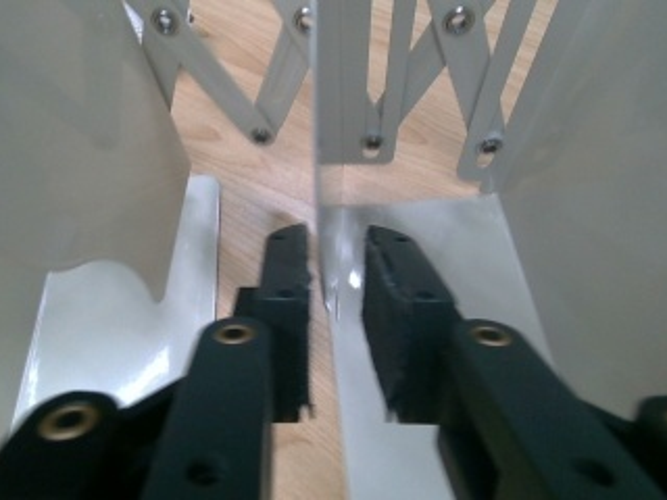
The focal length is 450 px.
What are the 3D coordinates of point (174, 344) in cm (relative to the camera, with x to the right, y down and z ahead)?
(-6.9, 4.1, 19.2)

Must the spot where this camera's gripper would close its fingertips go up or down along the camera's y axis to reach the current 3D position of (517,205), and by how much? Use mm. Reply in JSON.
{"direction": "up", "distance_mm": 27}

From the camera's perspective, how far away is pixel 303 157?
0.784ft

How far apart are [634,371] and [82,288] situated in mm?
227

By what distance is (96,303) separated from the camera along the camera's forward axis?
203mm

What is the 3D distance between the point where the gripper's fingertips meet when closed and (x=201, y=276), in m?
0.113

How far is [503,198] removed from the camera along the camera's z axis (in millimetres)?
217

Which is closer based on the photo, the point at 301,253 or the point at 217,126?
the point at 301,253

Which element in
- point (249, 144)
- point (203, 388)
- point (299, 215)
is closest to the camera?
point (203, 388)

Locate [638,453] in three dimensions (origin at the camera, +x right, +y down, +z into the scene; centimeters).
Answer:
(3.8, 2.5, 5.9)

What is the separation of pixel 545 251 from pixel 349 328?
3.48 inches

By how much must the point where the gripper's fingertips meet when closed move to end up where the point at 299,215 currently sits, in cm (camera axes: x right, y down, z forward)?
(-1.7, -2.3, 10.9)

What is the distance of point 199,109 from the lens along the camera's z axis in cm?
25.9

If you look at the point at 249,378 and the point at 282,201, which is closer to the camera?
the point at 249,378

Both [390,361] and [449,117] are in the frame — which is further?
[449,117]

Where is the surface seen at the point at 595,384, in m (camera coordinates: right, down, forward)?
(0.099, 0.051, 0.180)

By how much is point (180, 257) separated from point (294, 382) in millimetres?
152

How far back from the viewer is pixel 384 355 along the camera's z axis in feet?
0.280

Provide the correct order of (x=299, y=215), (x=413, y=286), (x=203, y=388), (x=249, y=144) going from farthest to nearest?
(x=249, y=144)
(x=299, y=215)
(x=413, y=286)
(x=203, y=388)

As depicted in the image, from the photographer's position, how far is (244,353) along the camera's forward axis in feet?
0.213

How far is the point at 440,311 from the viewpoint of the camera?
7.5cm

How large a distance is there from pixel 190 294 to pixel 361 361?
82 millimetres

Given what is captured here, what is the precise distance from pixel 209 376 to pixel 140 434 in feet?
0.043

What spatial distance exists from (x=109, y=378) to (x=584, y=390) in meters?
0.193

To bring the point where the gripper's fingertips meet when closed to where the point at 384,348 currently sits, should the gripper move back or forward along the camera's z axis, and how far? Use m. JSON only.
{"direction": "back", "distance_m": 0.028}

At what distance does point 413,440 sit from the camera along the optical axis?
171mm

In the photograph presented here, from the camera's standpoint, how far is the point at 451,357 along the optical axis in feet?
0.238
